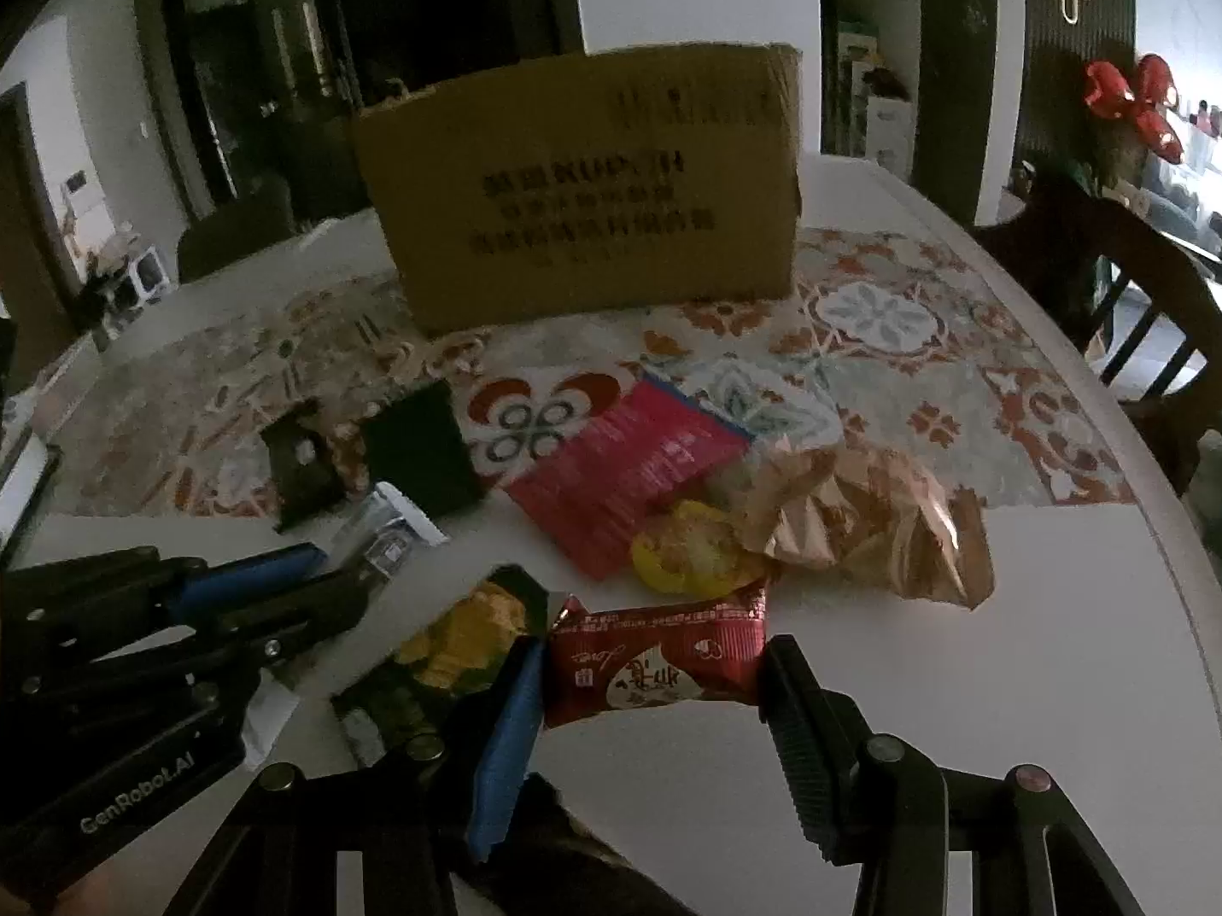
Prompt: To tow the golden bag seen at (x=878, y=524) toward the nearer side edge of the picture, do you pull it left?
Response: no

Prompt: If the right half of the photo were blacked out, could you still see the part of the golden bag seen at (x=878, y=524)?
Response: no

